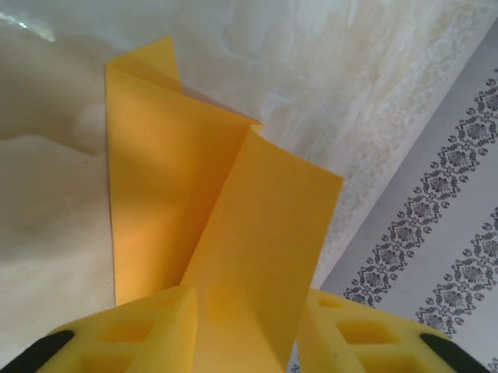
Does the hand's line of travel pass the paper at (257,233) at a distance of 30 mm or less? Answer yes or no.
Answer:
yes
How far does the TCP still need to travel forward to reach the level of the paper at (257,233)?
Answer:
9 mm
